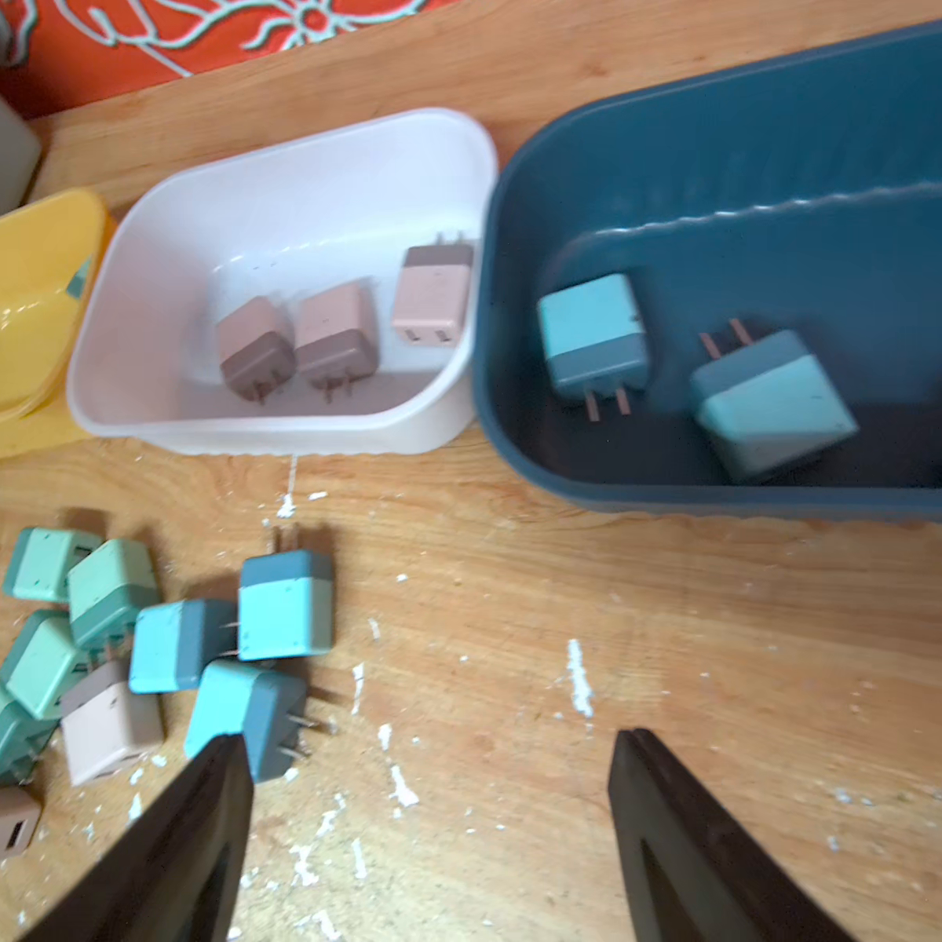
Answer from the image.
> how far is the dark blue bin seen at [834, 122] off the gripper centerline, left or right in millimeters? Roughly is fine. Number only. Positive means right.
167
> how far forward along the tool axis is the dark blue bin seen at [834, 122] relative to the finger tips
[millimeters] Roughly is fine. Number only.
194
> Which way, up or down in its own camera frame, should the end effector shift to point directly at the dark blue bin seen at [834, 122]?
up
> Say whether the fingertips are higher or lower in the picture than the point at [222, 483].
lower
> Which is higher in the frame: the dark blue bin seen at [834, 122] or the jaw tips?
the dark blue bin seen at [834, 122]
